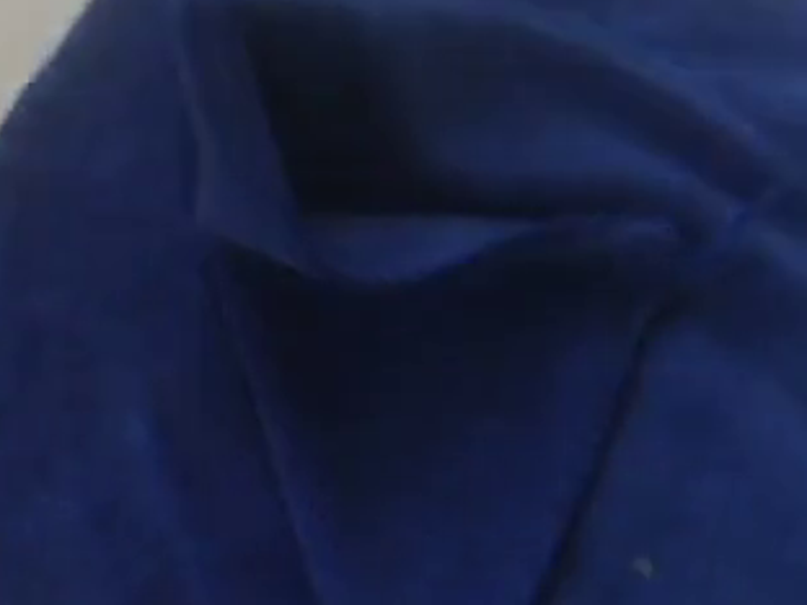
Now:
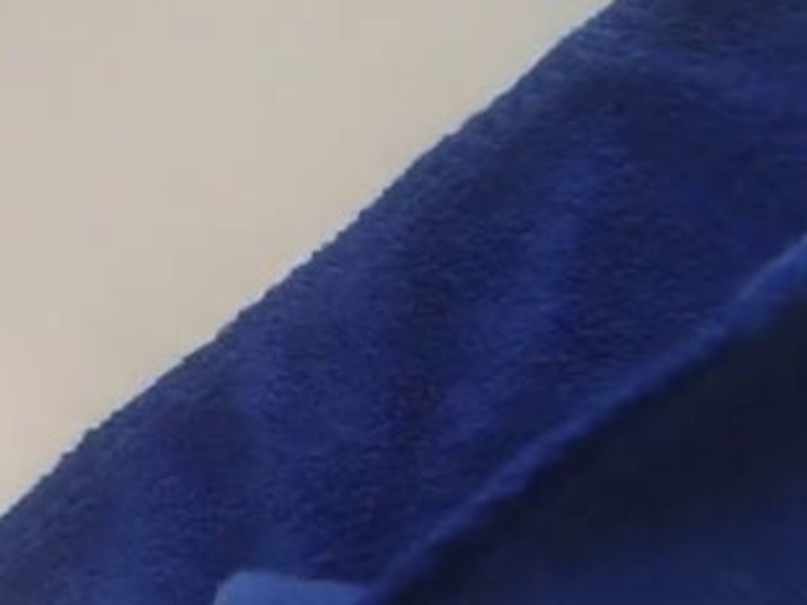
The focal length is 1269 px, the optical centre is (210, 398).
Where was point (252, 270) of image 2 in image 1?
out of view
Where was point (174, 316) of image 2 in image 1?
out of view
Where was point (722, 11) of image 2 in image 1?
[26, 137]
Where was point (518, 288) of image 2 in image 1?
out of view
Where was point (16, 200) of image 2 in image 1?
out of view
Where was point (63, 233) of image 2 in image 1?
out of view
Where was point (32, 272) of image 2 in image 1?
out of view
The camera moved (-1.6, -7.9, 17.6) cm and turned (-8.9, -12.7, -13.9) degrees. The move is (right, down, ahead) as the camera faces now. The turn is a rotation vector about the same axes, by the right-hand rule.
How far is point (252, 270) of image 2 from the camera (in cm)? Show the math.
Match in image 1: out of view, so can't triangulate
Depth by eye: about 19.1 cm
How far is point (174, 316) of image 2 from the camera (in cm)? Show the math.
Match in image 1: out of view, so can't triangulate
Depth by eye: about 19.3 cm
